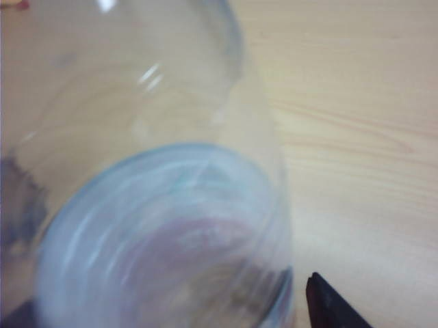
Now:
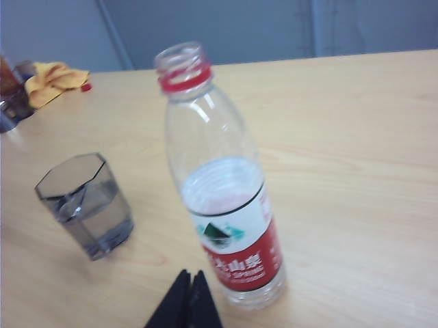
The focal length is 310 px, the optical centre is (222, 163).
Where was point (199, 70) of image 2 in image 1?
out of view
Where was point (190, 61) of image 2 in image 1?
out of view
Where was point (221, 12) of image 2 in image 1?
out of view
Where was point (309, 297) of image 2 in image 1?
out of view
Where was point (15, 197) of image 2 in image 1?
out of view
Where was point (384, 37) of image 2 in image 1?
out of view
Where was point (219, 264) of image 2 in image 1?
out of view
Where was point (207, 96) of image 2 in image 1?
moved
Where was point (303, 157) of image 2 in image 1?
[318, 123]
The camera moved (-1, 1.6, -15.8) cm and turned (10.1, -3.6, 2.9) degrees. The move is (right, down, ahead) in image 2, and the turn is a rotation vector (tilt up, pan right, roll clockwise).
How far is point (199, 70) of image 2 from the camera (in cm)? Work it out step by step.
Same point in image 1: out of view, so can't triangulate
Depth by eye ≈ 17.2 cm
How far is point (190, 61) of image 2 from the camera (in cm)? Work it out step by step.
Same point in image 1: out of view, so can't triangulate
Depth by eye ≈ 16.9 cm
